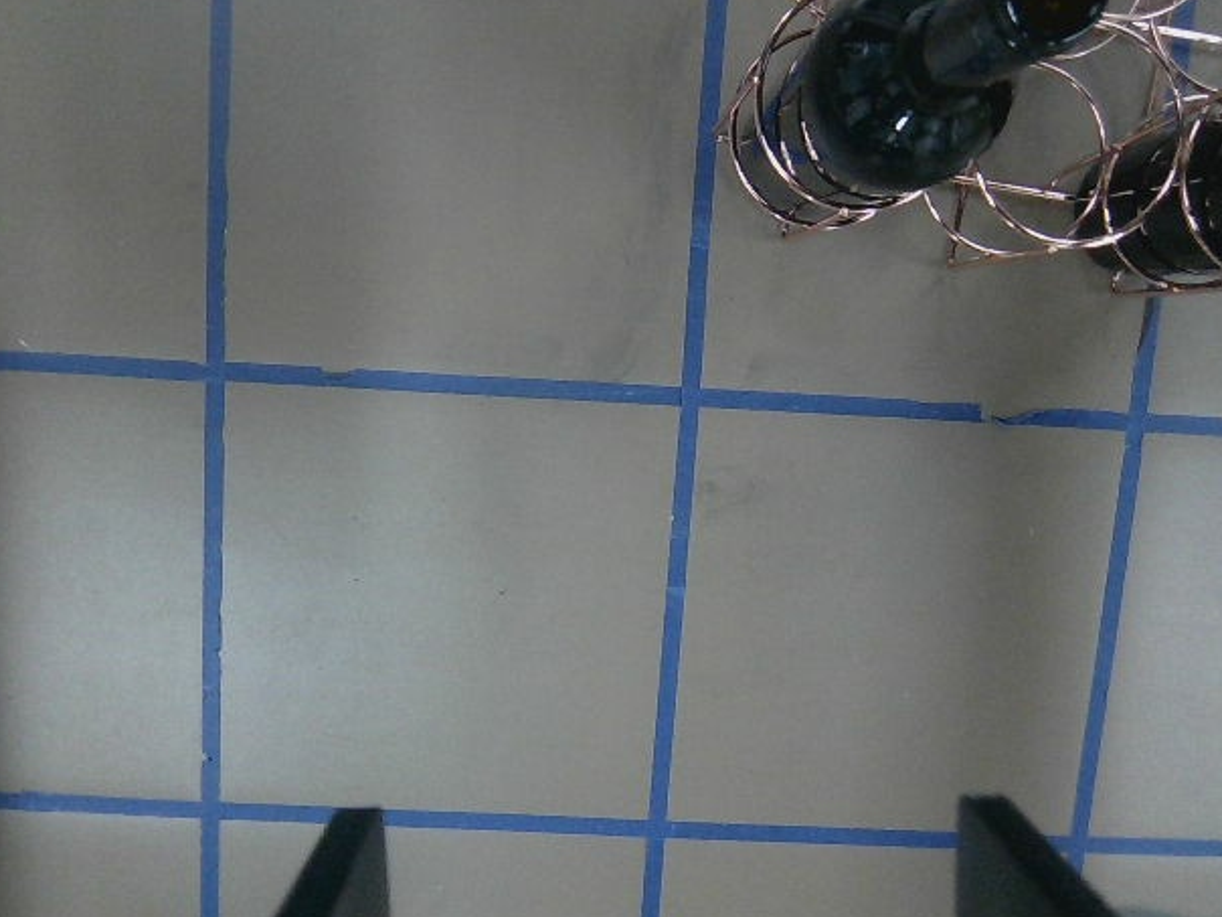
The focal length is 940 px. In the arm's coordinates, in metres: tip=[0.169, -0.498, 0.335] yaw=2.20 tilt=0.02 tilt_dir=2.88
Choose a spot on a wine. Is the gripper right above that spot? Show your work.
Wine: at (899, 90)
Where the gripper would land: (609, 536)
Gap right in the image ≈ 0.090 m
Gap up in the image ≈ 0.167 m
Image right, in the arm's axes = (cos(yaw), sin(yaw)) = (cos(2.20), sin(2.20)) = (-0.589, 0.808)
Image up, in the arm's axes = (-sin(yaw), cos(yaw)) = (-0.808, -0.589)
Move = gap right × image right + gap up × image up = 0.090 × (-0.589, 0.808) + 0.167 × (-0.808, -0.589) = (-0.188, -0.026) m
Goal = tip + move = (0.169, -0.498) + (-0.188, -0.026) = (-0.019, -0.524) m
Length of the move = √((-0.188)² + (-0.026)²) = 0.190 m
Lined up (within 0.02 m)? 0.190 ≥ 0.02, so no
